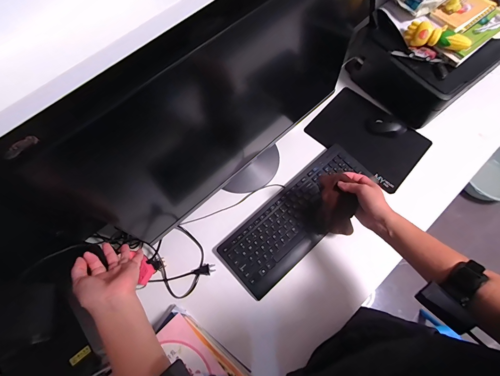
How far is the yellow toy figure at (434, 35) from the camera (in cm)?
61.9
